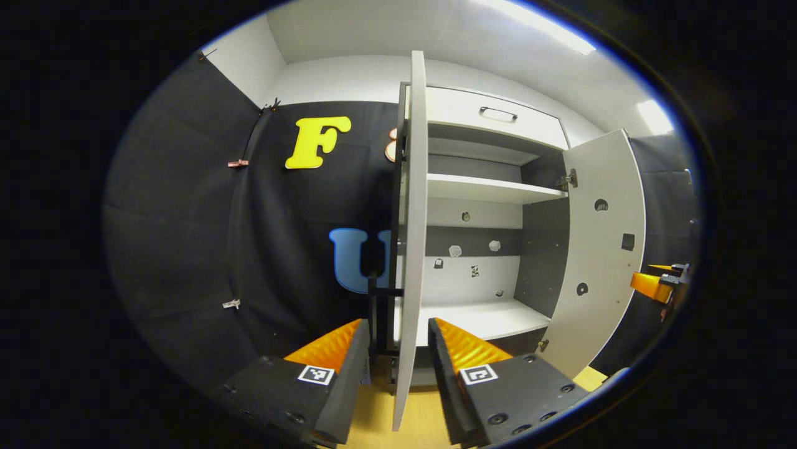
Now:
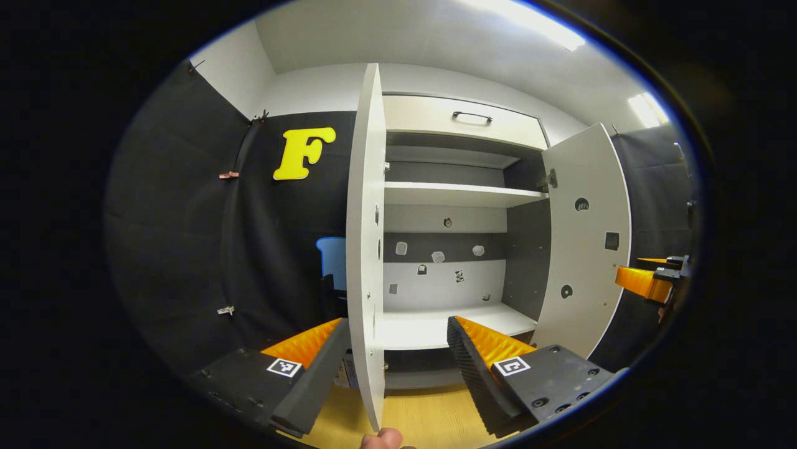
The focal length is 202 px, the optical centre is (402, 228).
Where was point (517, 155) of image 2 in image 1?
[538, 153]
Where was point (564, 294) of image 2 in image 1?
[579, 292]
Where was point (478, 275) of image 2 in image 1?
[493, 270]
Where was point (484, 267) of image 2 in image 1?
[499, 263]
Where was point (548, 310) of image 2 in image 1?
[563, 307]
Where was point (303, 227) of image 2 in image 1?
[316, 218]
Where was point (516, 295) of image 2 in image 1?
[529, 291]
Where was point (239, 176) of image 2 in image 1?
[248, 165]
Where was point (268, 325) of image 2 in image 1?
[275, 319]
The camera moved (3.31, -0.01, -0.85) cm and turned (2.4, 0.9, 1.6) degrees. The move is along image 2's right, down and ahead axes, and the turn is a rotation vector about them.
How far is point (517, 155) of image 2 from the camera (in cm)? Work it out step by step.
In image 1: (538, 153)
Lens distortion: too large to triangulate
Depth by eye ≈ 31.5 cm
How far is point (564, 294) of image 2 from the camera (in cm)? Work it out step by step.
In image 1: (579, 292)
Lens distortion: too large to triangulate
Depth by eye ≈ 21.4 cm
